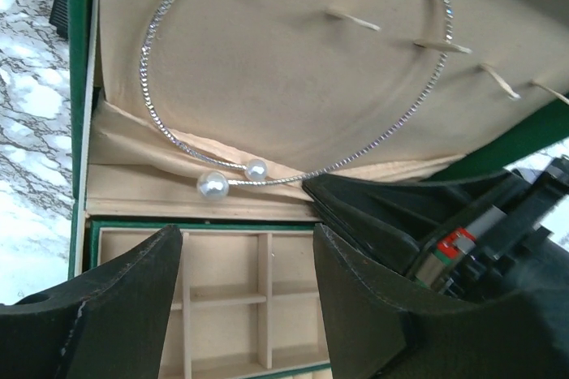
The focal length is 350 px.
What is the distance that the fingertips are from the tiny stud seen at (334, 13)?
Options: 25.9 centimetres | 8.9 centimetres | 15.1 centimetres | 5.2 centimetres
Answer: 8.9 centimetres
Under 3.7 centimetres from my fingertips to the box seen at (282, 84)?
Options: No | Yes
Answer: No
